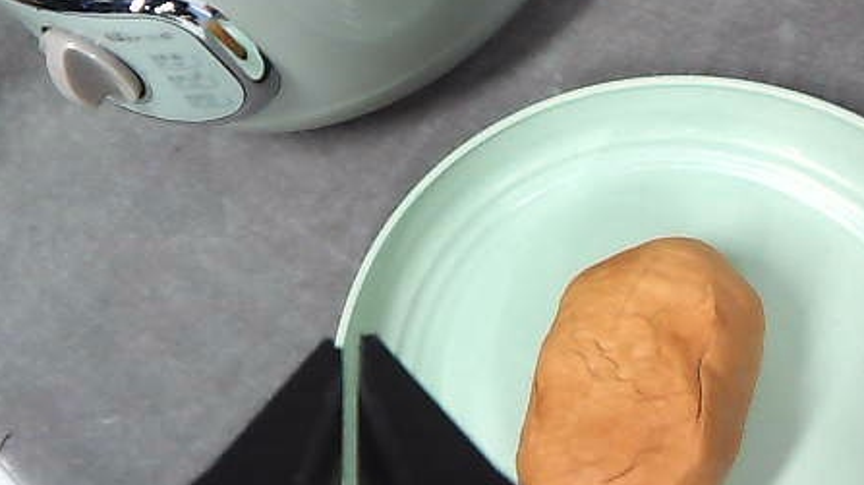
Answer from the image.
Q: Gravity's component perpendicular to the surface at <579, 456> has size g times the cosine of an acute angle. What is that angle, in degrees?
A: about 10 deg
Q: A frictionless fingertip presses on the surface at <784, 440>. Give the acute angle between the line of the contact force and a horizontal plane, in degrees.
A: about 87 deg
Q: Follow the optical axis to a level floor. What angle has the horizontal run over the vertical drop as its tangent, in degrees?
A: about 27 deg
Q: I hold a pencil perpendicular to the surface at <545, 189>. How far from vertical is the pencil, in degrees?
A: about 22 deg
